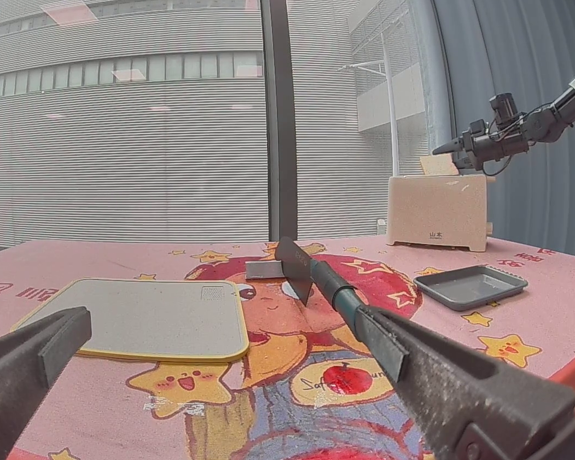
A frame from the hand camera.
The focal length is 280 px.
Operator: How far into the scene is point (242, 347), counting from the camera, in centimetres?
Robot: 26.6 cm
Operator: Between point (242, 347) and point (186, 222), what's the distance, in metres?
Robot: 0.865 m
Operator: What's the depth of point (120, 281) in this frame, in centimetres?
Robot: 38.9 cm
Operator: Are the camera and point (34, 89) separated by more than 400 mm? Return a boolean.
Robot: true
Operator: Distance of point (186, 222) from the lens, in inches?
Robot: 41.2 in
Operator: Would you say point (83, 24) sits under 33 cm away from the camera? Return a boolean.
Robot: false
